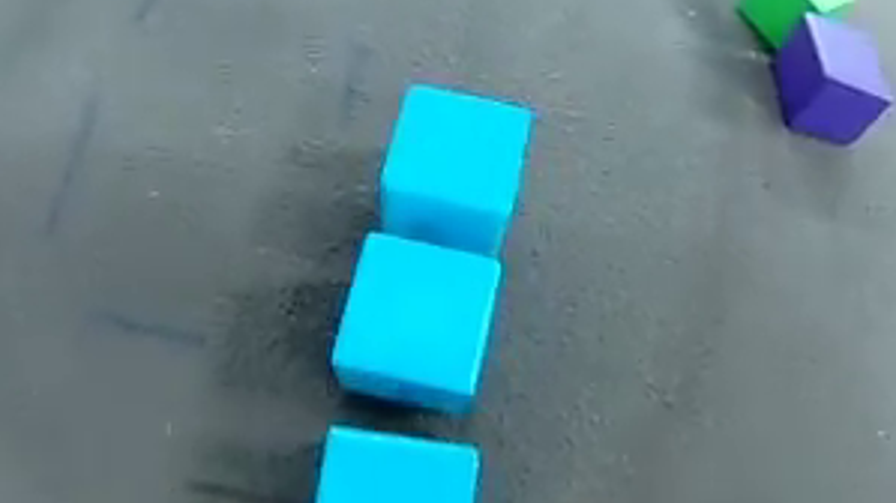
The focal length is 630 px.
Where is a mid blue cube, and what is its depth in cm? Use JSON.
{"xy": [415, 333], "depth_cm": 13.0}
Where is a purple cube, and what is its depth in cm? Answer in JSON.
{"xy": [834, 88], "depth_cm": 14.8}
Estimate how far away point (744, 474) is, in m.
0.15
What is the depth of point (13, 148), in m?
0.18
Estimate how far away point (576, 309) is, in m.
0.16
